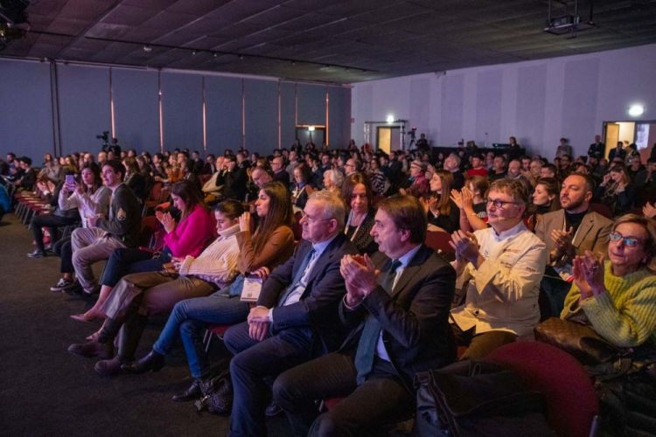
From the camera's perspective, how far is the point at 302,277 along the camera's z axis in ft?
8.78

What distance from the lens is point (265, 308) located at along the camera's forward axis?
8.77 feet

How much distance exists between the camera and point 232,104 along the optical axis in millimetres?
18016

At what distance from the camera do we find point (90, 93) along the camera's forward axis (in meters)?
15.2

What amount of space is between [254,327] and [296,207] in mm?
3205

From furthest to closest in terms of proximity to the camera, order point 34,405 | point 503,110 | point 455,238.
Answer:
point 503,110
point 34,405
point 455,238

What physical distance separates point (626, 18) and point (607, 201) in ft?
14.8

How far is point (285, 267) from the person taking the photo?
2.91 m

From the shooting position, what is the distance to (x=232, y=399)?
9.40 feet

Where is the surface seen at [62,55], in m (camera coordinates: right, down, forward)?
(-7.44, -4.57, 13.75)

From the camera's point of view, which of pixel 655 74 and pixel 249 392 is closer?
pixel 249 392

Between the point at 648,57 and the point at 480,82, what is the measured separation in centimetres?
471

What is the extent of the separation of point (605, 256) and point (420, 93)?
15.3 metres

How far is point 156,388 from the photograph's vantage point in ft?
10.3

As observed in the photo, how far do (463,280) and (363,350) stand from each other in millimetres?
832

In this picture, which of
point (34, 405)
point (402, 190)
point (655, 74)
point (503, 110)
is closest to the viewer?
point (34, 405)

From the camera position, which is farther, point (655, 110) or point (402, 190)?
point (655, 110)

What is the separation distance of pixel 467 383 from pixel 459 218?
311 cm

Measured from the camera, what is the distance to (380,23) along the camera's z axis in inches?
372

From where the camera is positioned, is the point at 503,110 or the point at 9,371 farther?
the point at 503,110

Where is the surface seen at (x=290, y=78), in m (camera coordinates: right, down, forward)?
(-1.40, -5.29, 18.50)

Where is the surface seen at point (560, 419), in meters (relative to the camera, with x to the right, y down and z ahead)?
(0.73, 0.64, 1.55)

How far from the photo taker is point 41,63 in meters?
14.3
